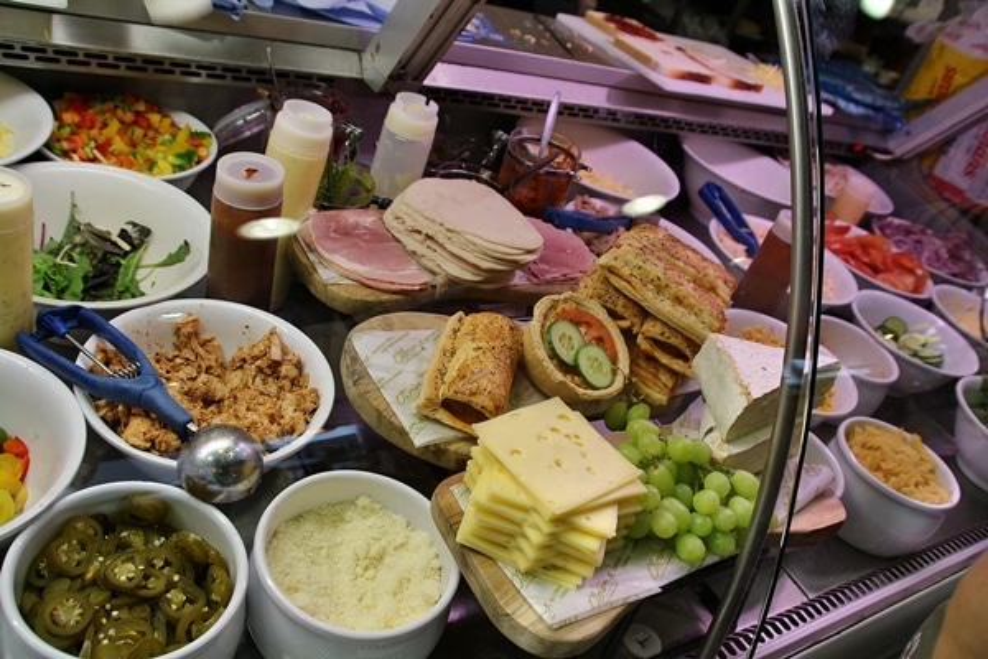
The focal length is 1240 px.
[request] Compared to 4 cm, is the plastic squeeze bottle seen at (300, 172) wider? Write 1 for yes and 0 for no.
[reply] 1
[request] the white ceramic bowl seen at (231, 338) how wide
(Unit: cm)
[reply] 22.1 cm
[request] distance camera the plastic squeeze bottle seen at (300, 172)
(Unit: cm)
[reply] 122.7 cm
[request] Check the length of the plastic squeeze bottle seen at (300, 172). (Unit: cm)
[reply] 20.3 cm
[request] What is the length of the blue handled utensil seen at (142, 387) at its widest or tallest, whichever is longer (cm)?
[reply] 22.1 cm
